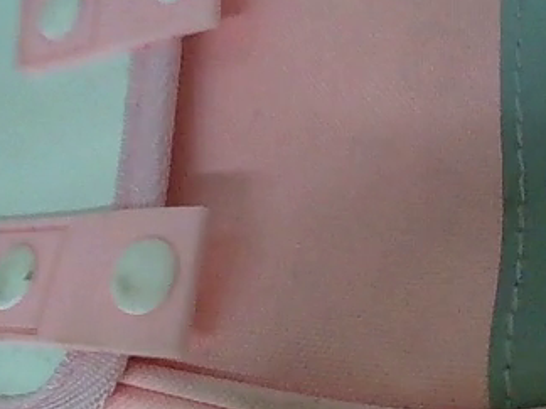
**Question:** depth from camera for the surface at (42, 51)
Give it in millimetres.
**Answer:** 143 mm

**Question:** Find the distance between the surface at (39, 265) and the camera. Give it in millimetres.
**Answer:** 125 mm

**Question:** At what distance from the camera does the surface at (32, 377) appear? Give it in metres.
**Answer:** 0.12 m

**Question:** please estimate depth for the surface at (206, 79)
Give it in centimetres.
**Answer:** 13 cm

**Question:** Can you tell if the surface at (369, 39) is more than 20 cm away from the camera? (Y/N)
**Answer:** N

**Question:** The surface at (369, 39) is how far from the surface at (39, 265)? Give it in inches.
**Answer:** 3 in

